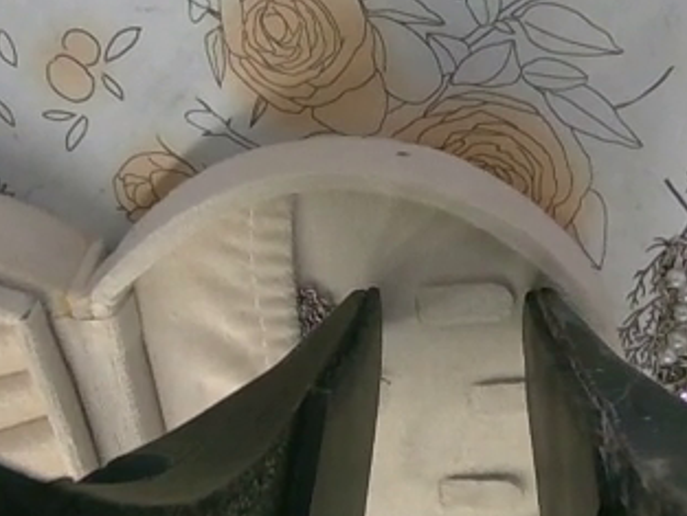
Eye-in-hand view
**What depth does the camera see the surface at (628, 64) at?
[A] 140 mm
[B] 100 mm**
[A] 140 mm

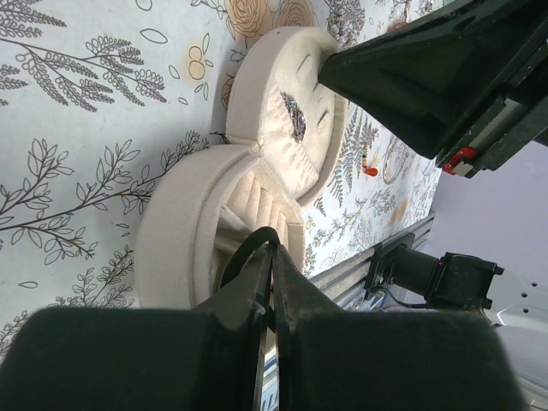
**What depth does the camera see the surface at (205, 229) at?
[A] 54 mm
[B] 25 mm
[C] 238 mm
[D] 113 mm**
[D] 113 mm

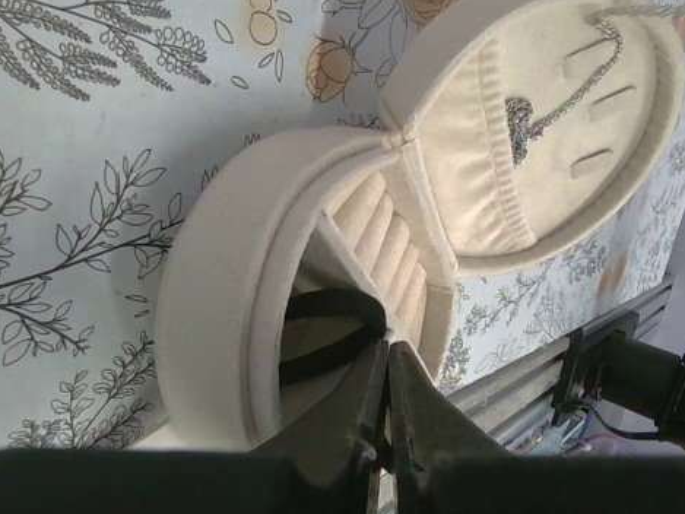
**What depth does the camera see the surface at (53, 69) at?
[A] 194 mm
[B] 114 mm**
[B] 114 mm

